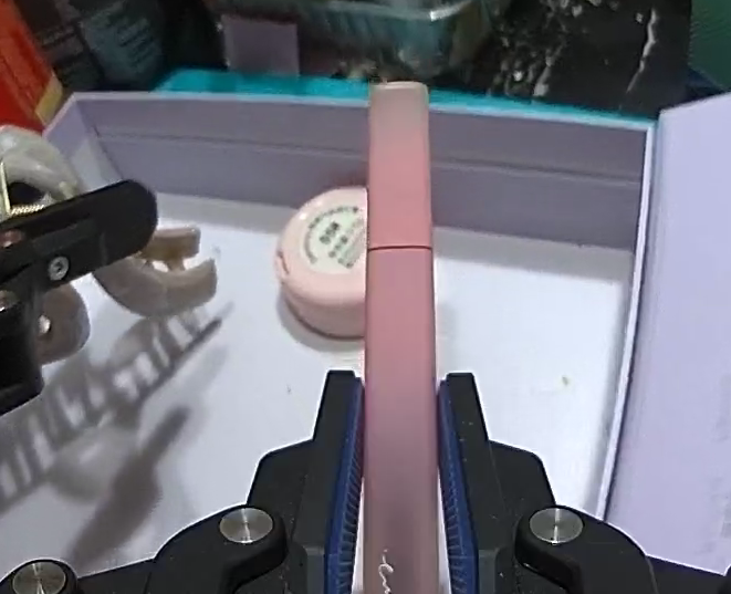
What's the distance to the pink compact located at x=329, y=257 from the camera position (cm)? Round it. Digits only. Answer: 22
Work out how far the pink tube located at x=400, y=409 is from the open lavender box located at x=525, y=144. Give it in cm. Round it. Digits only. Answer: 11
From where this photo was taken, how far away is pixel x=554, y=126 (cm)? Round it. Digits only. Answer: 19
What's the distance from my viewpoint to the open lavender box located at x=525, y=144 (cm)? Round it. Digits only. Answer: 20
